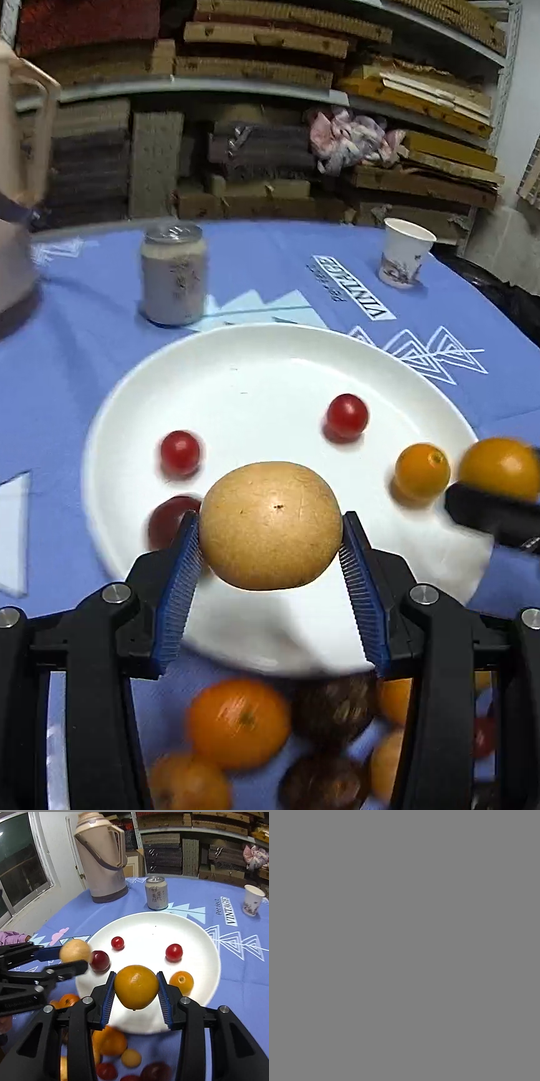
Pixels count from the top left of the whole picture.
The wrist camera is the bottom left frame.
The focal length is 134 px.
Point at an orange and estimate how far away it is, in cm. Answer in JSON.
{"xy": [137, 986], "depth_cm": 9.7}
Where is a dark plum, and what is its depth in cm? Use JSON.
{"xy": [99, 960], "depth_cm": 22.8}
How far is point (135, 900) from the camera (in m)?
0.450
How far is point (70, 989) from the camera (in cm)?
23.6
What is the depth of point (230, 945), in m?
0.242
